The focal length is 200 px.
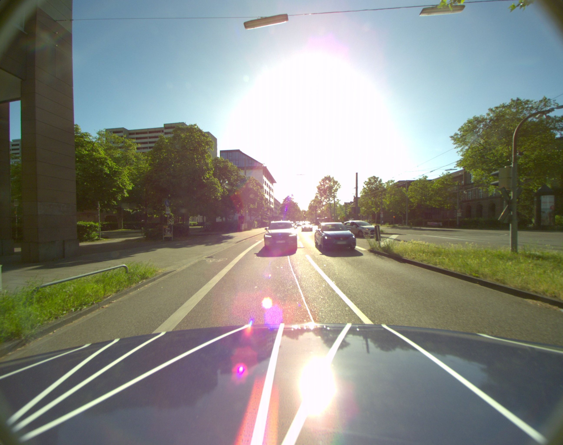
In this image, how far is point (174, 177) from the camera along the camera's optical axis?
56.4 feet

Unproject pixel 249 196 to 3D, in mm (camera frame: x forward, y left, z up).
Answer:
(27418, 4532, 3969)

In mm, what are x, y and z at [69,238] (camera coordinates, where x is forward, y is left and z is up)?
(8286, 8945, -587)

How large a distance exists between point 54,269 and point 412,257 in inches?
501

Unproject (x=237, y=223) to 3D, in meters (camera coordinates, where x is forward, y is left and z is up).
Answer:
(29.71, 6.72, 0.14)

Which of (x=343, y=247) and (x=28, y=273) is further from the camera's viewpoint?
(x=343, y=247)

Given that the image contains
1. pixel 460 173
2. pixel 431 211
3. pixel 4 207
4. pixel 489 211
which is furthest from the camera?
pixel 431 211

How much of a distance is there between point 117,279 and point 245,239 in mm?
13592

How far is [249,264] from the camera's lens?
8.03m

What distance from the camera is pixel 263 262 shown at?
335 inches

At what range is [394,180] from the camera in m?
61.4

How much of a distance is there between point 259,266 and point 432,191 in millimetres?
49159

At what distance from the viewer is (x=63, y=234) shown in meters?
8.09

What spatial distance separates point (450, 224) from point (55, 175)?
50652 millimetres

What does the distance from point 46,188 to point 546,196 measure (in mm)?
41883

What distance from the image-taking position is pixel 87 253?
34.5 feet

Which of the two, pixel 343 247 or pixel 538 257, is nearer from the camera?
pixel 538 257

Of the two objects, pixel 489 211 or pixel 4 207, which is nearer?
pixel 4 207

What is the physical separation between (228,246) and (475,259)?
1288cm

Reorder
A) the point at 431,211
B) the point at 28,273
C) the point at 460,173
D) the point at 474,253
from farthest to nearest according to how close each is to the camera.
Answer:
1. the point at 431,211
2. the point at 460,173
3. the point at 474,253
4. the point at 28,273

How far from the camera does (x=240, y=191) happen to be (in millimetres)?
27901

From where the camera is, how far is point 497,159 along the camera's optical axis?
26913 millimetres

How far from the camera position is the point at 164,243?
14966 millimetres
